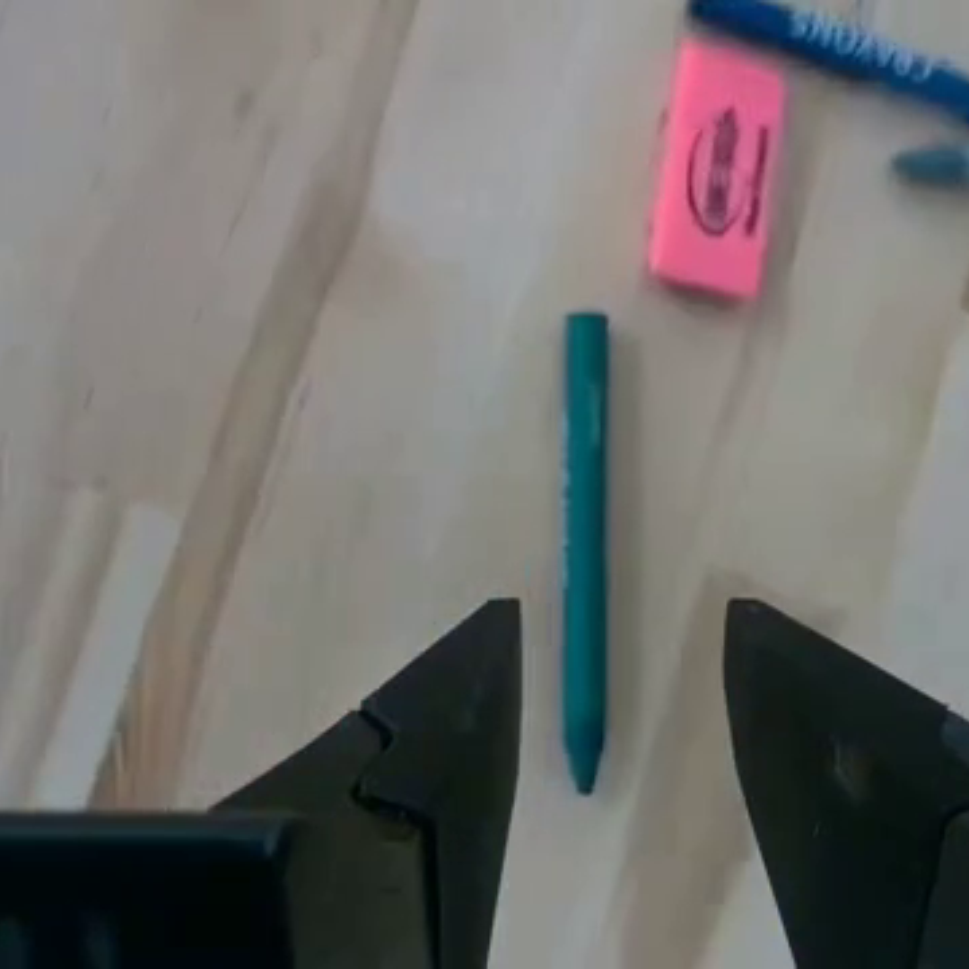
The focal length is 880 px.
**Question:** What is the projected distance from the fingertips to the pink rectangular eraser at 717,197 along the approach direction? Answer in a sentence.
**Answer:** Measured along the approach axis, the fingertips are short of the pink rectangular eraser at 717,197 by 8.4 centimetres.

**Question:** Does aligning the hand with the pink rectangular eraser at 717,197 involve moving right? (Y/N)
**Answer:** Y

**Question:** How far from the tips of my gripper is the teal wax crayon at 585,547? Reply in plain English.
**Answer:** Straight-line range from the fingertips to the teal wax crayon at 585,547: 5.3 centimetres.

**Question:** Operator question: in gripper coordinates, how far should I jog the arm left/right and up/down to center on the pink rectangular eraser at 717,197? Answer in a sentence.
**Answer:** To center the pink rectangular eraser at 717,197 on the tool axis, the gripper moves 2.1 centimetres right and 5.1 centimetres up.

